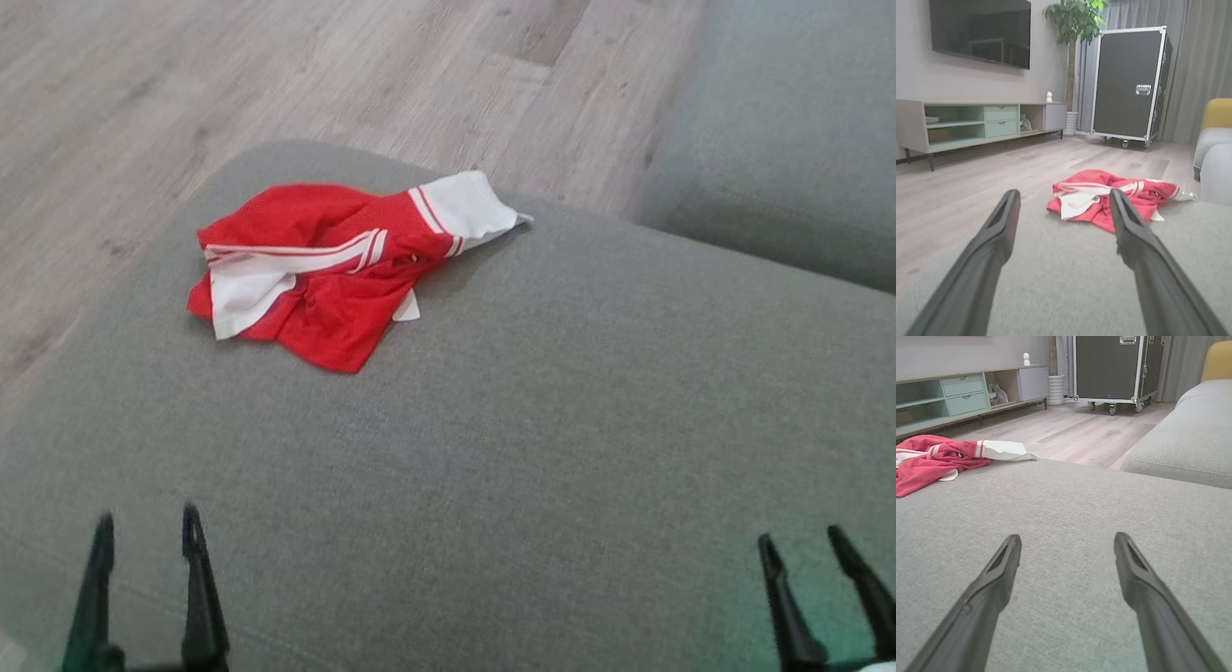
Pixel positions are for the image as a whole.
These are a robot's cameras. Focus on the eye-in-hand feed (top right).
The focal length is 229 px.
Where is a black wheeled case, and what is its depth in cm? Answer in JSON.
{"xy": [1131, 84], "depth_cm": 256.8}
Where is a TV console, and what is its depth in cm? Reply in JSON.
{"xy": [974, 123], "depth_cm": 195.9}
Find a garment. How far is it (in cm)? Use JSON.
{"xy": [1101, 213], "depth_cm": 39.2}
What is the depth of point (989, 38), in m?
2.155
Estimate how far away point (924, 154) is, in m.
1.984
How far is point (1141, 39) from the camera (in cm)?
239.4
